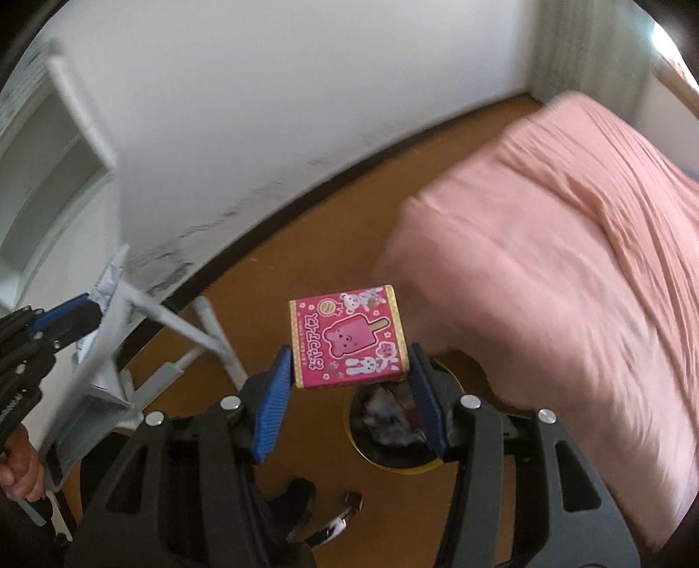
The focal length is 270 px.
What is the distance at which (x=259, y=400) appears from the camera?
0.080 m

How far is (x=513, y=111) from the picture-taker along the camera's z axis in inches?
58.32

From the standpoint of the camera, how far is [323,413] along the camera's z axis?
708 mm

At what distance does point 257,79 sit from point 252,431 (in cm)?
85.6

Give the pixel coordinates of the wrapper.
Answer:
(107, 288)

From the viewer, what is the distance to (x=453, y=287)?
39.3cm

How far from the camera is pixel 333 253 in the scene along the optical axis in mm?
976

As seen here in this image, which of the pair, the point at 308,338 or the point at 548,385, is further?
the point at 548,385

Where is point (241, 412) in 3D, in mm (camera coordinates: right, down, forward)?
(-35, 40, 74)

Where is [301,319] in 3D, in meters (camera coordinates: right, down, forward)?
(-0.022, 0.014, 0.118)

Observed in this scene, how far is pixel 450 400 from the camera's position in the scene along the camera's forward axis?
82mm

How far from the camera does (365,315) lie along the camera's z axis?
0.120 meters

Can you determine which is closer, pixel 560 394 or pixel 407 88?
pixel 560 394

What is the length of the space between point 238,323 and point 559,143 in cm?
124.7

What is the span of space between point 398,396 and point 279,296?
52.2 centimetres

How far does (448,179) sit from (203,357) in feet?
3.052

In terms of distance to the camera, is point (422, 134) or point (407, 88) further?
point (422, 134)

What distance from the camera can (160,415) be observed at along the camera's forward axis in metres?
0.061
